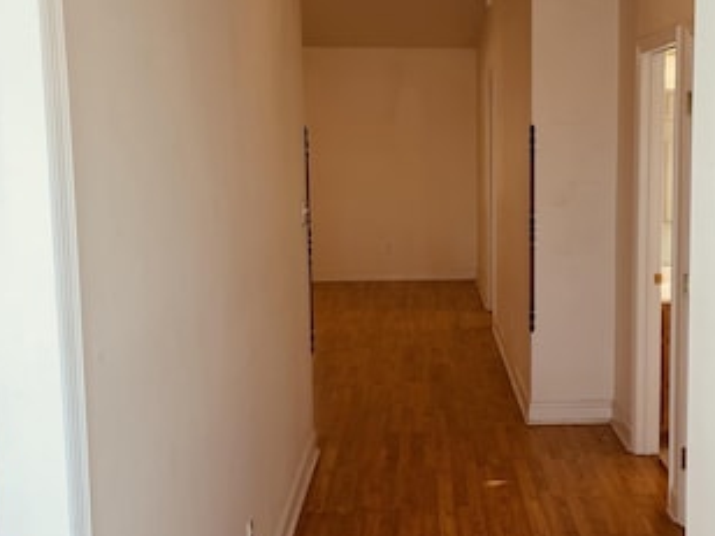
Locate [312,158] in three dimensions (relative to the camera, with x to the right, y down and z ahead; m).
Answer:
(-0.48, -1.21, 11.44)

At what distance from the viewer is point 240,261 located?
10.9 feet

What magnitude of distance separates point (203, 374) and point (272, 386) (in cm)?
126

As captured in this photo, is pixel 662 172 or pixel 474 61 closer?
pixel 662 172

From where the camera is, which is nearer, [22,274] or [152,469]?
[22,274]

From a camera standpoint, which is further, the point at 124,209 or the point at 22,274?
the point at 124,209

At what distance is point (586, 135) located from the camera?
217 inches

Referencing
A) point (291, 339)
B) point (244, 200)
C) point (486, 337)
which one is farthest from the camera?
point (486, 337)

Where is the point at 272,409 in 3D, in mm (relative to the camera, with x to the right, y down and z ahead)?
(-314, 540, 3935)

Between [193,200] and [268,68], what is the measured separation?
1421mm

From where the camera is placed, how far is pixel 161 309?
2.31m

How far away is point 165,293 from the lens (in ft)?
7.73

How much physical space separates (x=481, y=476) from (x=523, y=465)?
276mm

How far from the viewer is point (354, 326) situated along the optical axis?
9.03m

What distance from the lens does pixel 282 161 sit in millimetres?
4293

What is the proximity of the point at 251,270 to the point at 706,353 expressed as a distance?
1.86 meters

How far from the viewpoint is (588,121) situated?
550cm

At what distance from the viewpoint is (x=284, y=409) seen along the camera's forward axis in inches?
168

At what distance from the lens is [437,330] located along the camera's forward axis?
8.73 metres

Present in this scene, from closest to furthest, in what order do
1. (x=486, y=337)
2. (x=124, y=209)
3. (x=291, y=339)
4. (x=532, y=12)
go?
1. (x=124, y=209)
2. (x=291, y=339)
3. (x=532, y=12)
4. (x=486, y=337)

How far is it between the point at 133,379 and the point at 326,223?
9.52 m

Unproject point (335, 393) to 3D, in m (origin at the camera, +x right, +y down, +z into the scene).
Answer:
(-0.13, 0.83, 6.75)

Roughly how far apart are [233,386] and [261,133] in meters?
1.05
